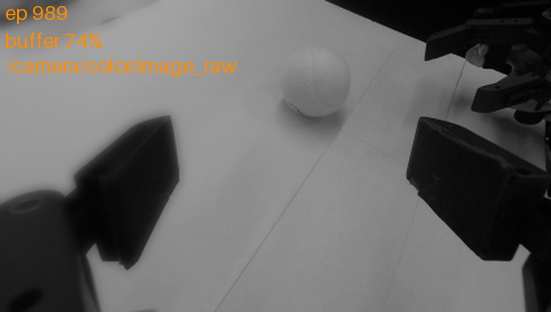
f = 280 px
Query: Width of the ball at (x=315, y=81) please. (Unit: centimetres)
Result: 6.4
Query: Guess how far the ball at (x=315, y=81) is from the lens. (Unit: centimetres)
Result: 24.3
